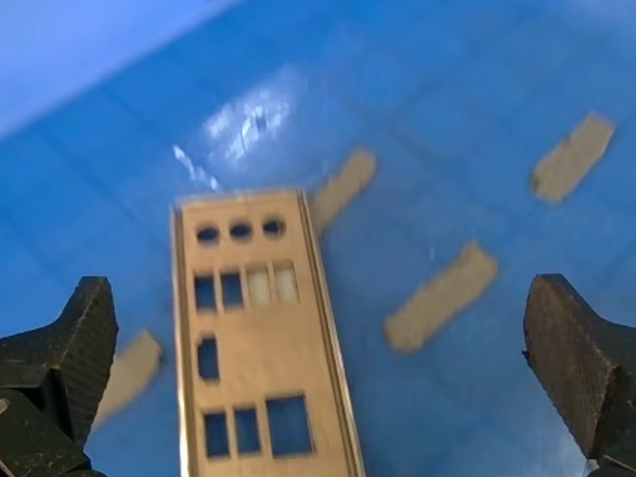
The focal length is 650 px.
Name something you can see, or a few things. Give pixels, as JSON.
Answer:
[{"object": "plate", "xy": [281, 357]}]

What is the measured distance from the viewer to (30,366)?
117mm

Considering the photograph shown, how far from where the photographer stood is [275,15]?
0.413 m

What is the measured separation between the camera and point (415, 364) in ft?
0.970

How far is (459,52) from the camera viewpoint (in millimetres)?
397
